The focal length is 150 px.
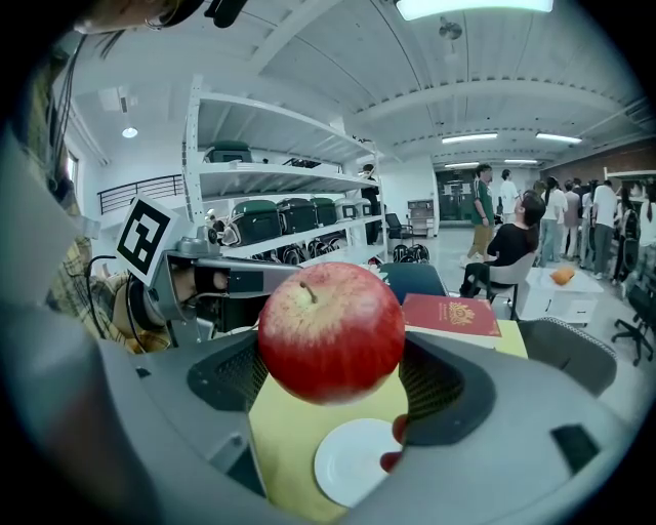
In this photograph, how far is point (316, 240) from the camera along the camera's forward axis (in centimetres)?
257.2

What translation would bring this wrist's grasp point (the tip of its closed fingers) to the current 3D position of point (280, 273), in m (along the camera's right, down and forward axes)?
(-0.045, -0.038, 0.041)

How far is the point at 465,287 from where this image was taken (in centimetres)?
124.3

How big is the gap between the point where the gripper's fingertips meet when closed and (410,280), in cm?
68.5

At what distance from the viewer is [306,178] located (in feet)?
3.660

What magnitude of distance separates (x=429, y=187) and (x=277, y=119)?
16.283 feet

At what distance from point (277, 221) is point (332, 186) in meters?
0.959

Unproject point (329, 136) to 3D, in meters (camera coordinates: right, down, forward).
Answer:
(-0.033, -1.101, 1.192)

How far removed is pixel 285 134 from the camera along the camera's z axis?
3.388 ft

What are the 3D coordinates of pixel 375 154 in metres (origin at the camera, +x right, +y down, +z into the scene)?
(0.537, -1.310, 1.701)

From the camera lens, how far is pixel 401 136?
3.039 m

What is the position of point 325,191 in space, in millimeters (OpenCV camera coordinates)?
(-97, -850, 1873)

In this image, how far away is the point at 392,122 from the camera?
241.5 cm

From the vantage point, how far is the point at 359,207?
1766 mm

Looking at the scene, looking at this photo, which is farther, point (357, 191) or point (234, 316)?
point (357, 191)

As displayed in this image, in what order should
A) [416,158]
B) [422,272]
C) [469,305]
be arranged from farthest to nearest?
[416,158], [422,272], [469,305]

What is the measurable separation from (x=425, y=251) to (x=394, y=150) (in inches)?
129.01

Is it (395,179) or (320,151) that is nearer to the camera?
(320,151)

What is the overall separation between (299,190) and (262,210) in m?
0.862

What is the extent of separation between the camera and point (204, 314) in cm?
13.4

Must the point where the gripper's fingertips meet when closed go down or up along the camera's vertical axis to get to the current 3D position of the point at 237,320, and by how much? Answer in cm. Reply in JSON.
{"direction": "down", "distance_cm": 2.9}

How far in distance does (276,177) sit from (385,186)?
4899mm

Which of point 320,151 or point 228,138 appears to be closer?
point 228,138

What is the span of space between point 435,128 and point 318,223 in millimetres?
3792

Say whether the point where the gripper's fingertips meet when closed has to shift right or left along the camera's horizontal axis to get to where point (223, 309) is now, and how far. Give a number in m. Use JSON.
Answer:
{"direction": "left", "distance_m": 0.129}

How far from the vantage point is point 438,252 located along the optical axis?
10.387ft

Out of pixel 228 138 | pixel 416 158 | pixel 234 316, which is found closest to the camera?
pixel 234 316
